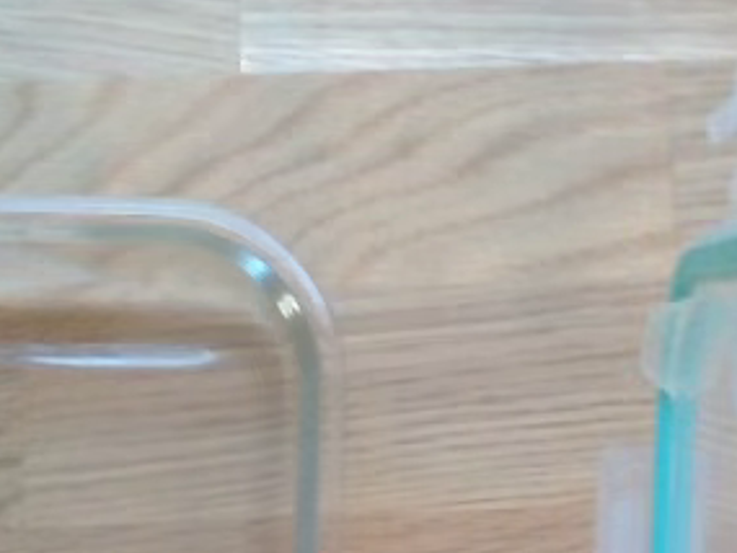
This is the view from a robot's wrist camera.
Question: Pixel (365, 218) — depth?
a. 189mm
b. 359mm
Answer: b.

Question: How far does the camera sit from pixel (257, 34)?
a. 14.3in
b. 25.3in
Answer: a.

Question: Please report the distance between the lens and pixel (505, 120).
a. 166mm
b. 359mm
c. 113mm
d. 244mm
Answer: b.

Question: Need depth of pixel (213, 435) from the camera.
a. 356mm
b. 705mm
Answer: a.

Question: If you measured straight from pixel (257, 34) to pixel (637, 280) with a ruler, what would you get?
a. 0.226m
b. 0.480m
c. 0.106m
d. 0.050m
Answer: c.

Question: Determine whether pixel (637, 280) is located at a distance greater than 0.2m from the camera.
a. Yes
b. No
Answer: a.

